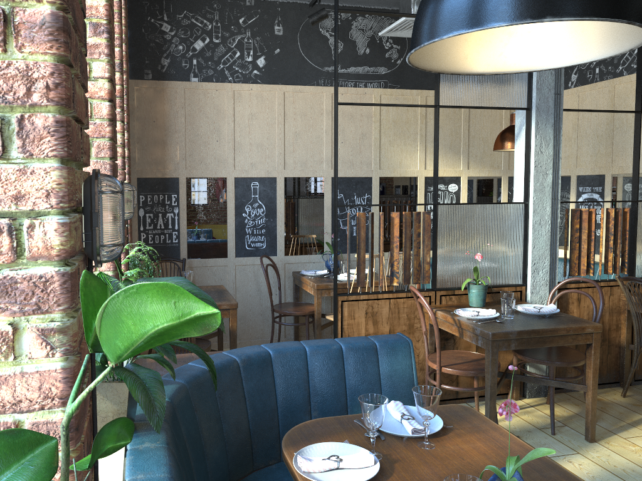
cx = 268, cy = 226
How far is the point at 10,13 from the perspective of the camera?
679mm

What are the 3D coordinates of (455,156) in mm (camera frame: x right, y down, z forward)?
(1940, -728, 5739)

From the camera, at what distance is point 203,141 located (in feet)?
16.9

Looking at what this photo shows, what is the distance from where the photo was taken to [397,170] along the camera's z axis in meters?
5.60

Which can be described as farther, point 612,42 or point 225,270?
point 225,270

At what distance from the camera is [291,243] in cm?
541

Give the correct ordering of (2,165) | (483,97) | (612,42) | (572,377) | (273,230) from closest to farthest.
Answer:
(2,165) < (612,42) < (572,377) < (483,97) < (273,230)

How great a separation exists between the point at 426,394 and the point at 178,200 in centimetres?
361

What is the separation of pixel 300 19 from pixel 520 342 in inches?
142

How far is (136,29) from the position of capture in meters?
4.97

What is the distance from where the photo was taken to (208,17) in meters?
5.10

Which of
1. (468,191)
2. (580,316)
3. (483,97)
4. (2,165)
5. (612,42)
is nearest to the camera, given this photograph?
(2,165)

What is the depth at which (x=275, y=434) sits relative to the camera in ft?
7.80

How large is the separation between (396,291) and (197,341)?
1.44m

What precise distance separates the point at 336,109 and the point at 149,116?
2121 mm

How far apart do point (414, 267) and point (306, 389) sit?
1.63 metres

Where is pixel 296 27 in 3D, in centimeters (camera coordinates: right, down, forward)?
(26, -190, 529)

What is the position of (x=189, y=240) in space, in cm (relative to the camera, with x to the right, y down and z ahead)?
(-74, 13, 518)

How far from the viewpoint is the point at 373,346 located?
256cm

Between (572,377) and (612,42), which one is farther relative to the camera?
(572,377)

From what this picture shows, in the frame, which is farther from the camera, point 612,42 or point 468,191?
point 468,191

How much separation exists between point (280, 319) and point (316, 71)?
242 cm

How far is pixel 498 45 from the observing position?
5.14 feet
